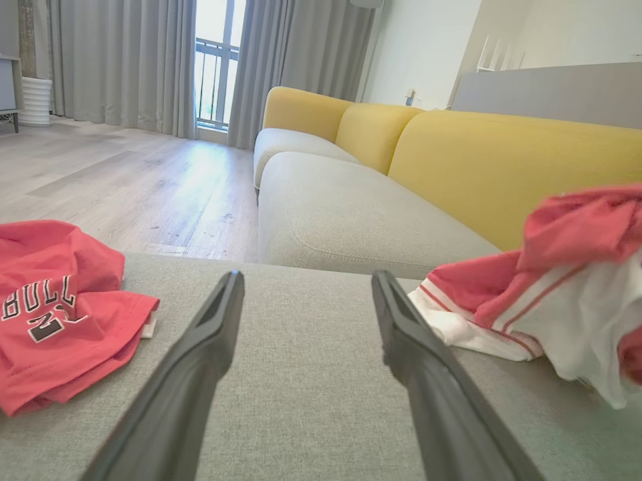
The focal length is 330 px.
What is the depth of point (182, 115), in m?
3.301
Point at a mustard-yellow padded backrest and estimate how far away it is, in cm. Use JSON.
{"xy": [485, 162], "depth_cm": 97.3}
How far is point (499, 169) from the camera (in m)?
0.909
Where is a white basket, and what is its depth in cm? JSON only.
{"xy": [33, 115], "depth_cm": 245.9}
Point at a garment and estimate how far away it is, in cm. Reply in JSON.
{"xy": [607, 296], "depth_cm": 21.0}
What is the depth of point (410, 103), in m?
2.176
